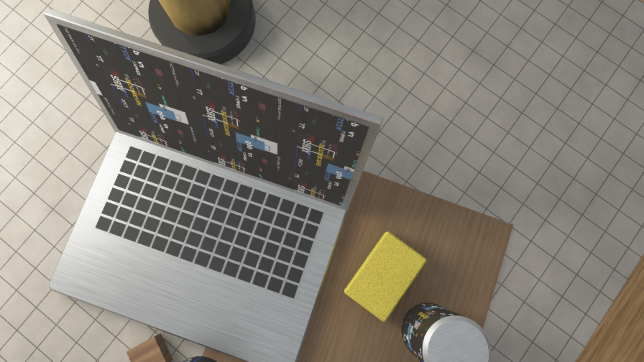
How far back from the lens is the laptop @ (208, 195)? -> 54.3 cm.
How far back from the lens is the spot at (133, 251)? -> 53.3 cm.
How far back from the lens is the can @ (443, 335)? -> 41.0 cm.
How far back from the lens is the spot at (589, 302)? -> 53.5 cm.
